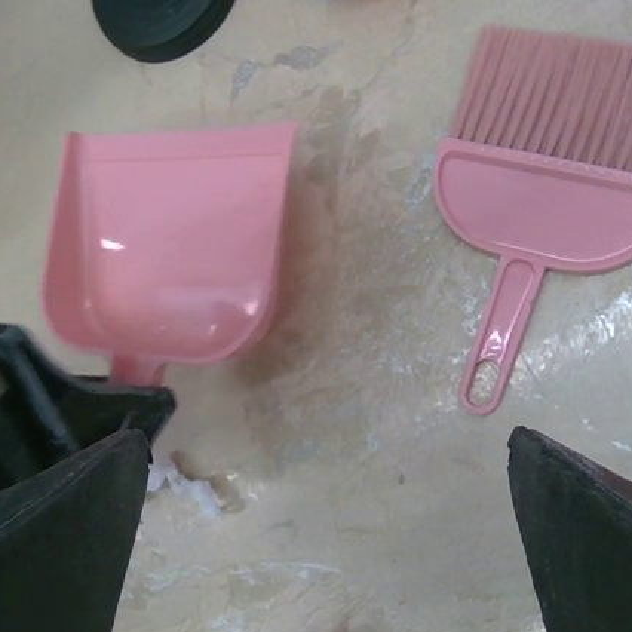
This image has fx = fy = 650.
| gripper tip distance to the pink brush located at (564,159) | 244 millimeters |
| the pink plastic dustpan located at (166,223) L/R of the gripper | left |
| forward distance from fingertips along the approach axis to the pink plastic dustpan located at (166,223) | 222 millimeters |
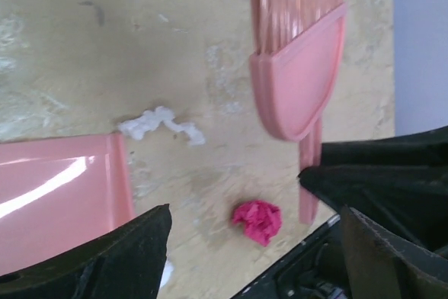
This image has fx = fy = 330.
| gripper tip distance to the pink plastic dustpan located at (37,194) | 194 millimeters |
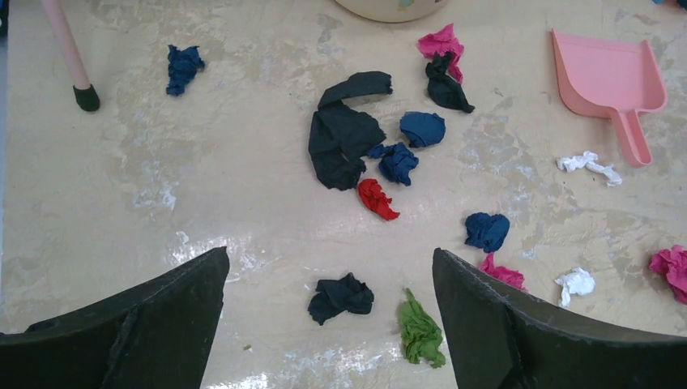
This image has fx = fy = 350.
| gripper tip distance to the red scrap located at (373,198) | 235 millimeters |
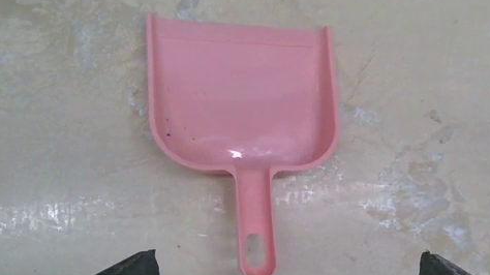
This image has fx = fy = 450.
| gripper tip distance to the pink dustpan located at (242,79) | 237 millimeters |
